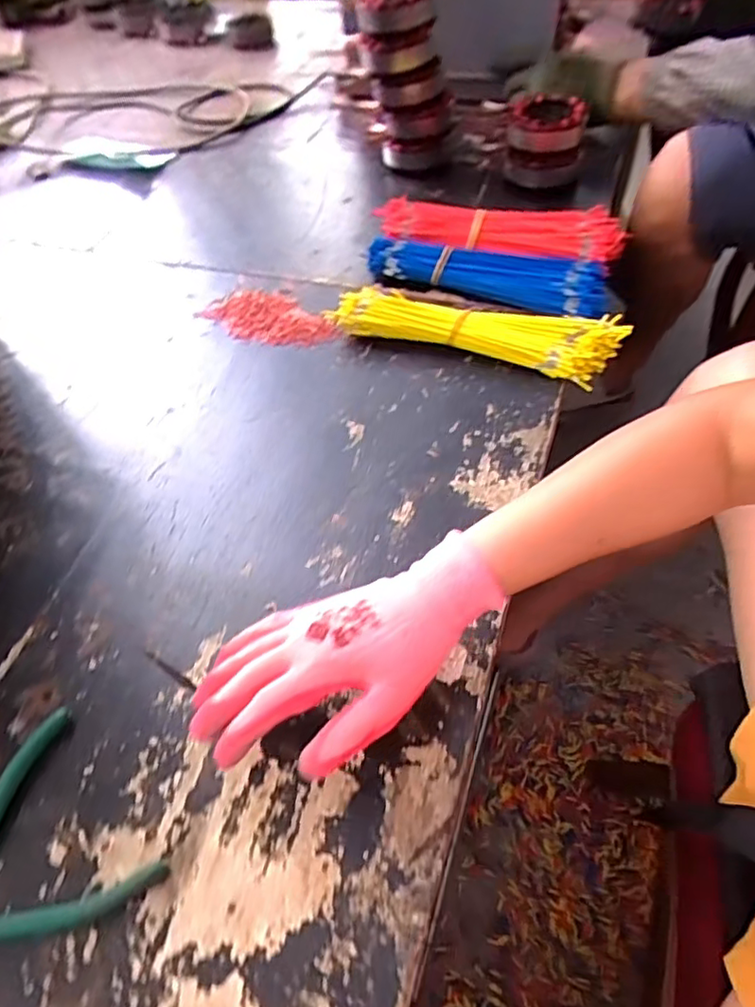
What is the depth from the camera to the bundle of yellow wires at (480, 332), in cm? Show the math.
Edges: (329, 317), (618, 349)
Physical size across the line of sight: about 27.9 cm
Size in the image = sqrt((618 - 329)^2 + (349 - 317)^2) = 291 px
Focal length: about 630 px
Depth = focal length * physical size / size in the image = 630 * 27.9 / 291 = 60.4 cm
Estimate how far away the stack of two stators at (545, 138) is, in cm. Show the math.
Edges: (544, 96), (544, 190)
Physical size across the line of sight: about 11.3 cm
Size in the image = 190 - 96 = 94 px
Depth = focal length * physical size / size in the image = 630 * 11.3 / 94 = 75.7 cm
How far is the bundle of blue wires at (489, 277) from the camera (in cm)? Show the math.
Edges: (367, 263), (611, 294)
Physical size across the line of sight: about 25.2 cm
Size in the image = sqrt((611 - 367)^2 + (294 - 263)^2) = 246 px
Depth = focal length * physical size / size in the image = 630 * 25.2 / 246 = 64.5 cm
